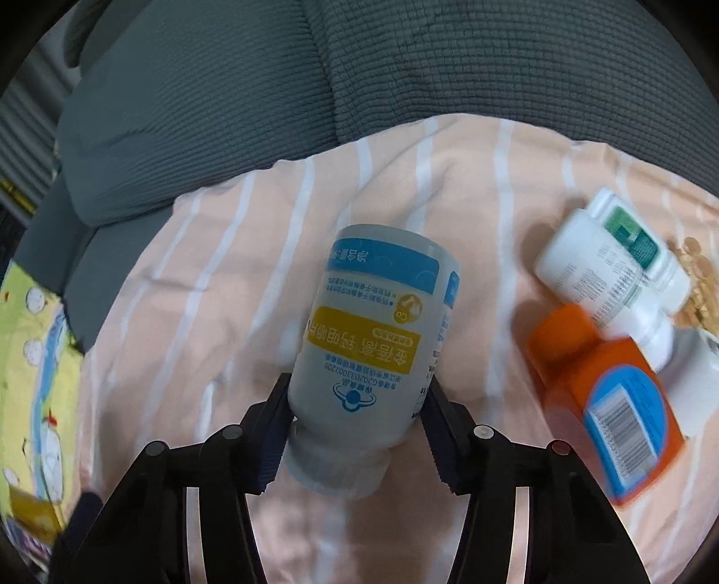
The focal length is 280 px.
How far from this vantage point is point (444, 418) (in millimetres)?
83

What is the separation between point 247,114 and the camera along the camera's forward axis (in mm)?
183

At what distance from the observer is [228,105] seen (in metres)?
0.18

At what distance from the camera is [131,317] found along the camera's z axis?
0.562ft

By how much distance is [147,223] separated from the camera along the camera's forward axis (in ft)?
1.04

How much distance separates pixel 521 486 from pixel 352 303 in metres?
0.08

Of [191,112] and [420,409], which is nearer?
[420,409]

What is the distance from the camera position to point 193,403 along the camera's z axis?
0.15 metres

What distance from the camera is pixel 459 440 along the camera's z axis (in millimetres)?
73

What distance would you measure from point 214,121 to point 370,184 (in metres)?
0.17

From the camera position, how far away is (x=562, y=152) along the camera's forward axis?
0.13 meters

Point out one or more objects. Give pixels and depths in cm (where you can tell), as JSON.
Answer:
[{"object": "green label", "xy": [631, 233]}, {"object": "white roll", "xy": [697, 378]}, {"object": "pink striped cloth", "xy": [216, 324], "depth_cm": 18.0}, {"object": "orange bottle", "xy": [607, 404]}]

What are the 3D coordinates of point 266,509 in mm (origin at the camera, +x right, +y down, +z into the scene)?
(-53, 115, 122)

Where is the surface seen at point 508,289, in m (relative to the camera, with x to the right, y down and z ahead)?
(0.077, -0.009, 0.127)

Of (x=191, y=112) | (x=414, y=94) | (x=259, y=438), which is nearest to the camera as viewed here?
(x=259, y=438)

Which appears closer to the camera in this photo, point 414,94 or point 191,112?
point 414,94

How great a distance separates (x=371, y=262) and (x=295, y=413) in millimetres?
60

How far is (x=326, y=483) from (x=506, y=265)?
5.26 inches
